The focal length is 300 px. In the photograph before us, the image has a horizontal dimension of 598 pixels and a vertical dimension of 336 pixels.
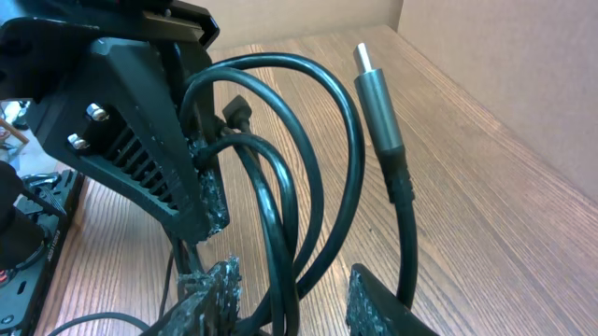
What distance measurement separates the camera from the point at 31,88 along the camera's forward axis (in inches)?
4.37

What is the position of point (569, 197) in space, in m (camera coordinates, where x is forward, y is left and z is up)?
(0.437, -0.398, -0.045)

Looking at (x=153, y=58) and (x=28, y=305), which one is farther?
(x=28, y=305)

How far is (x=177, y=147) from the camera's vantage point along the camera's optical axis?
112mm

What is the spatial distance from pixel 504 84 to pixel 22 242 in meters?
0.765

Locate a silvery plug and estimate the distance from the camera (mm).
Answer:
(367, 64), 81 mm

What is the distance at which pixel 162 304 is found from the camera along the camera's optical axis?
0.357m

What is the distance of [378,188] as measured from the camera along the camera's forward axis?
1.528ft

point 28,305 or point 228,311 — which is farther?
point 28,305

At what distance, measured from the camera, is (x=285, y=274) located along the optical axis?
95 millimetres

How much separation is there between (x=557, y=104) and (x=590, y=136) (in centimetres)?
6.7

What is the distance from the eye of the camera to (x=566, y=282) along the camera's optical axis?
0.354m

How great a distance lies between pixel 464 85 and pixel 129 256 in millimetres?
692

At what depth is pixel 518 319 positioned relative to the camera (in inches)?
12.95

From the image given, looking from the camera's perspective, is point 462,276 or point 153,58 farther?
point 462,276

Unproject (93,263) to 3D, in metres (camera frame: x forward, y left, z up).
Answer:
(0.399, 0.269, -0.129)

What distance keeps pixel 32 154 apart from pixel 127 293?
37.4 cm

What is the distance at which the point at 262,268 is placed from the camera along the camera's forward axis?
384 mm
